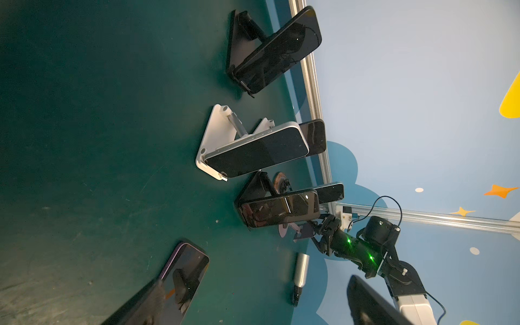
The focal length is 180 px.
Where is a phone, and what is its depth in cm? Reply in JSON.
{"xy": [273, 147], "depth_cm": 24.7}
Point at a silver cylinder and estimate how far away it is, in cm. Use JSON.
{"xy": [302, 262], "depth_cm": 71.1}
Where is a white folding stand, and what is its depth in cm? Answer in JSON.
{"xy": [221, 130], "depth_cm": 30.7}
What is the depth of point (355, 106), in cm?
56.7
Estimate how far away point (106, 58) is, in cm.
18.0
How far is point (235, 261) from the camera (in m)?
0.38
